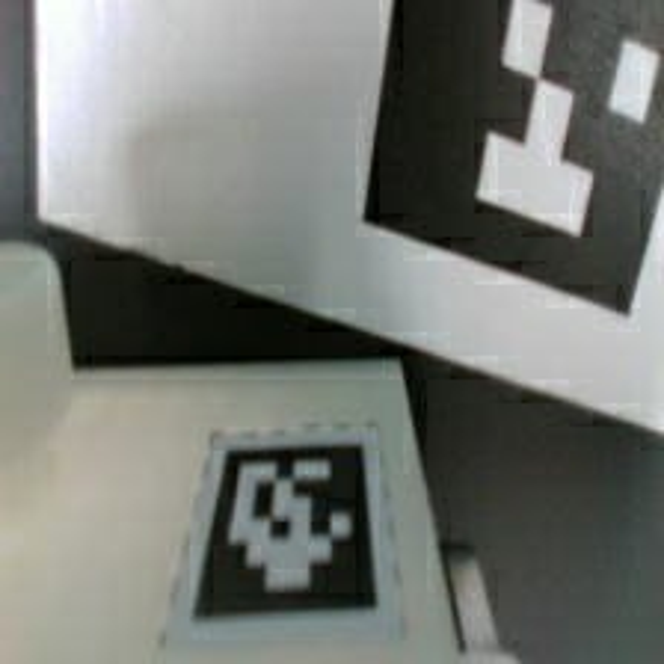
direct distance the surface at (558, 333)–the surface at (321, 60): 5 cm
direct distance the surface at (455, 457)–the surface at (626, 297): 3 cm
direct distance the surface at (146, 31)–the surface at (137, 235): 2 cm
